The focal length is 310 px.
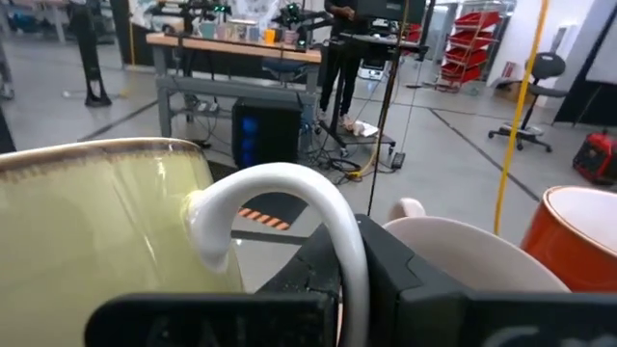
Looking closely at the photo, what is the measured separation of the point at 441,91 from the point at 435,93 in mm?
268

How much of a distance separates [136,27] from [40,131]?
2415 mm

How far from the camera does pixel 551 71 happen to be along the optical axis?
3622 millimetres

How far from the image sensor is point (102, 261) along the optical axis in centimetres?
8.4

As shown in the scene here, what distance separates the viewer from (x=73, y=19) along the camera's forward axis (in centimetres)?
294.7

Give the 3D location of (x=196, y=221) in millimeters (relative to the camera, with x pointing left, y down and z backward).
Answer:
(34, 14, -93)

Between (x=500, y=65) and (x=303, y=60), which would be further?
(x=500, y=65)

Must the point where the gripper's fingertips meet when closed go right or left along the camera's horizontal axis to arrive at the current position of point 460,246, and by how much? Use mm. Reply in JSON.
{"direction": "right", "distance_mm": 83}

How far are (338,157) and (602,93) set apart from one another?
4058 mm

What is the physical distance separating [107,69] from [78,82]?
0.809 m

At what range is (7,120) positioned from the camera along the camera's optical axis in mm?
2566

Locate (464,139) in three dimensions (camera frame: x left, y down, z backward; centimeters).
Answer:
(-183.0, -43.1, -368.4)

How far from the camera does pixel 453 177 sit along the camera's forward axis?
2683 millimetres

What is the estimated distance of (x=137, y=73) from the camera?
14.532ft

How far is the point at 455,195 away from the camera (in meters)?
2.415

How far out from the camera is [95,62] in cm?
313.4

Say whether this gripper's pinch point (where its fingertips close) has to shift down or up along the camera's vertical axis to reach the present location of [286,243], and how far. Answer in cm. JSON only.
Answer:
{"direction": "down", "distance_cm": 34.2}

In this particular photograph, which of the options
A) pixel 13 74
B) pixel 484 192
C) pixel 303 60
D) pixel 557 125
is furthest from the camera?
pixel 557 125

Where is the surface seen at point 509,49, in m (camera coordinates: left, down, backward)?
(-3.349, -2.116, -5.181)

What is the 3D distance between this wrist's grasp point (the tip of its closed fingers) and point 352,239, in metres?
0.030

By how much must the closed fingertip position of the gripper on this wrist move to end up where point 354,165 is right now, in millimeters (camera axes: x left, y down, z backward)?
(-363, -105, -2533)

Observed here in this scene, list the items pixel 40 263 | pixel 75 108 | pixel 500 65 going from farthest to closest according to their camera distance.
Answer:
pixel 500 65, pixel 75 108, pixel 40 263

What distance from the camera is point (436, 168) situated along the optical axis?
2.828m

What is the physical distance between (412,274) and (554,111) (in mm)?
5723

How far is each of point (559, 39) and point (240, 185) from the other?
554.8cm

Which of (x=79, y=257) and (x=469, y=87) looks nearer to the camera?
(x=79, y=257)
